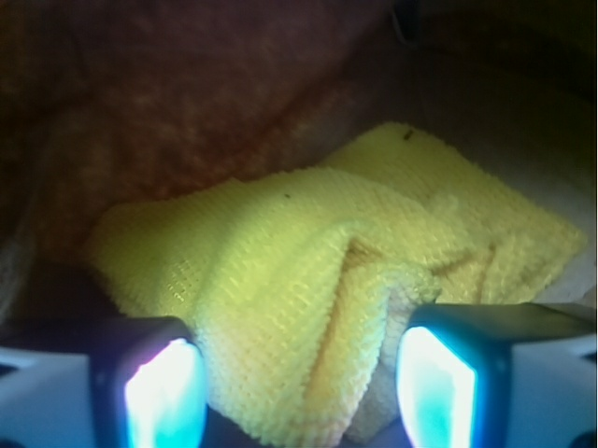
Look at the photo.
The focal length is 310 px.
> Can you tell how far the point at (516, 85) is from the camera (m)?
0.088 metres
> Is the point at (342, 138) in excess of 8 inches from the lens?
no
